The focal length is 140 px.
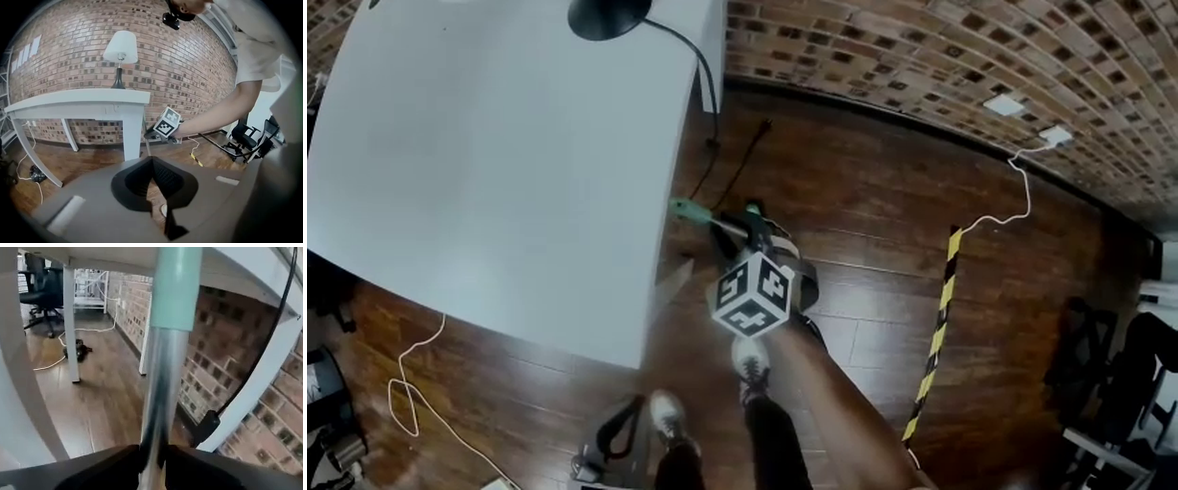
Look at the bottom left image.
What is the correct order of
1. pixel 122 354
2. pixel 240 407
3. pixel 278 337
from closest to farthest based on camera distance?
pixel 278 337 < pixel 240 407 < pixel 122 354

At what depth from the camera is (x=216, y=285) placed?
1.449 feet

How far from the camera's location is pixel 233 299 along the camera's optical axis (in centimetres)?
46.8

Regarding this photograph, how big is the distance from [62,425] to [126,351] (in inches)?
37.63

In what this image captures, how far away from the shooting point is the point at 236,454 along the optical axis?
19.33 inches

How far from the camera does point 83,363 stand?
1129 mm

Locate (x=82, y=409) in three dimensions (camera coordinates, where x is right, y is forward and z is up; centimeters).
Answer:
(-38.4, 74.9, -22.9)

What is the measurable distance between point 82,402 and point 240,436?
81.3cm

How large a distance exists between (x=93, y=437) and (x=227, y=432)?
58.2cm

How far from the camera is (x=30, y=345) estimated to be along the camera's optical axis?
3.985 feet

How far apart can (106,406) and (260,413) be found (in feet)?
2.449

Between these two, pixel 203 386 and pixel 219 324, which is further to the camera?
pixel 203 386

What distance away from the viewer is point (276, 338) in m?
0.284

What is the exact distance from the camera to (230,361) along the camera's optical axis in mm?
514

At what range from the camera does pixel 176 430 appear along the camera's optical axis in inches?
29.44

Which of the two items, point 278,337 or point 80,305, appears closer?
point 278,337

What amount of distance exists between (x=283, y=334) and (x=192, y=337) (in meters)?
0.444

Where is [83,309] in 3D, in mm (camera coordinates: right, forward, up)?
(-1273, 2507, 1113)

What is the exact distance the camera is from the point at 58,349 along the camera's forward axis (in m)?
1.245

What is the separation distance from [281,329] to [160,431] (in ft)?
1.241

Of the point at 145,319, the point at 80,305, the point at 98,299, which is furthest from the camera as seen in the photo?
the point at 98,299

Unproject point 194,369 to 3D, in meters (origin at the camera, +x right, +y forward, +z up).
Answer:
(0.211, 0.699, -0.004)

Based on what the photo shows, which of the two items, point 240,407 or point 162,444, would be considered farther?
point 240,407
